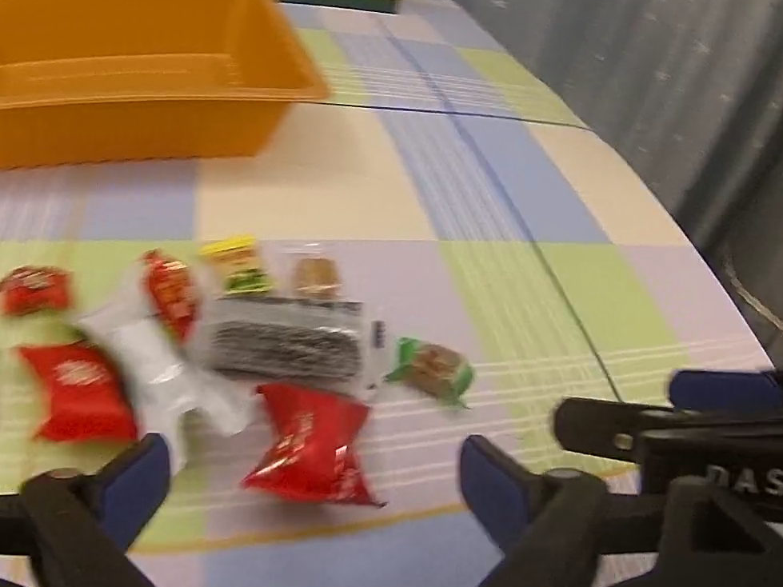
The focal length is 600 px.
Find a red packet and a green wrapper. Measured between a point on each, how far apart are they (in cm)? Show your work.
Red packet: pixel (313, 462), depth ~ 21.0 cm
Green wrapper: pixel (433, 368), depth ~ 27.6 cm
Offset in the image plane ~ 6.2 cm
Depth offset = 27.6 - 21.0 = 6.6 cm
Total distance = sqrt(offset in the image plane**2 + depth offset**2) = sqrt(6.2**2 + 6.6**2) = 9.1 cm
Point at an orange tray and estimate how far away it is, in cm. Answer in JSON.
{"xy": [103, 69], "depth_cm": 45.4}
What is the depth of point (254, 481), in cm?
20.6
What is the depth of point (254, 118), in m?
0.364
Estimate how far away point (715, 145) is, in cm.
105.3
